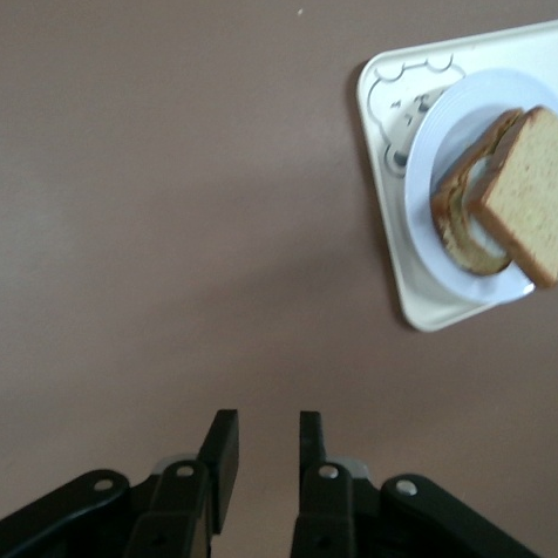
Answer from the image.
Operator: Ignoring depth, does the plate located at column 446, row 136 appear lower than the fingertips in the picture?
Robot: No
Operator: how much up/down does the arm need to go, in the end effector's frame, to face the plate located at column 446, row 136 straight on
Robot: Up 17.4 cm
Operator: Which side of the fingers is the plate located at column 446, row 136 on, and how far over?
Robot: Right 14.8 cm
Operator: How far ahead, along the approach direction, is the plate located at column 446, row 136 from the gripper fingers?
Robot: 27.1 cm
